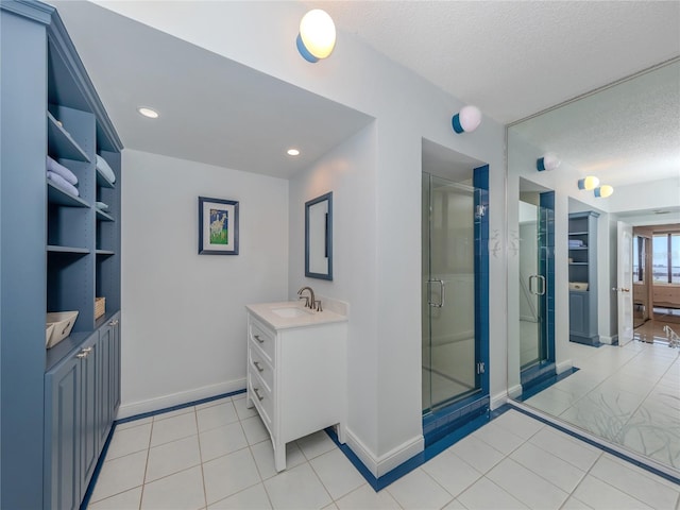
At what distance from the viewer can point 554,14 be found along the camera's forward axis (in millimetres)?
1332

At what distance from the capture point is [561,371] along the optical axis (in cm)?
257

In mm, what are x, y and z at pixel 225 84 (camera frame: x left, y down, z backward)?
(599, -894, -1331)

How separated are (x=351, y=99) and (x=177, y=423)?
107 inches

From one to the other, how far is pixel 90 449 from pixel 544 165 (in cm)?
411

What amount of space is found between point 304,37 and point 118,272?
85.6 inches

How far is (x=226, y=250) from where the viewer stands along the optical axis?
2510 millimetres

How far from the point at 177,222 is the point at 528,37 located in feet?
9.42

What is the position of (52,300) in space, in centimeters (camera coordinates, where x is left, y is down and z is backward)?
(164, 26, -145)

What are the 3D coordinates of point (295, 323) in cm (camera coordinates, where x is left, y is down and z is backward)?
(29, 45, -167)

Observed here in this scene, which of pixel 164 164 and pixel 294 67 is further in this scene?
pixel 164 164

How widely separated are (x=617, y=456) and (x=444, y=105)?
2.77 meters

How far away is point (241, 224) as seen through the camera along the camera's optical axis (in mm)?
2605

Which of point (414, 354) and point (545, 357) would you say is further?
point (545, 357)

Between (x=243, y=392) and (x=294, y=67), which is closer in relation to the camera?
(x=294, y=67)

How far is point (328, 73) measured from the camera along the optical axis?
1428mm

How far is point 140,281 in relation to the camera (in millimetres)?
2164

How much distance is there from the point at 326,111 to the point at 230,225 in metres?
1.53

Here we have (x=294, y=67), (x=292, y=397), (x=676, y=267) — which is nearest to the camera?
(x=294, y=67)

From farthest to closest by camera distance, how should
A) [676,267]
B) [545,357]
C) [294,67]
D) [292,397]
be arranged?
[545,357] > [676,267] > [292,397] > [294,67]

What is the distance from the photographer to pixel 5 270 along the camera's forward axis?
888 millimetres

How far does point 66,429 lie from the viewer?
1.10 meters

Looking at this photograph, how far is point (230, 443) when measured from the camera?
5.98 feet
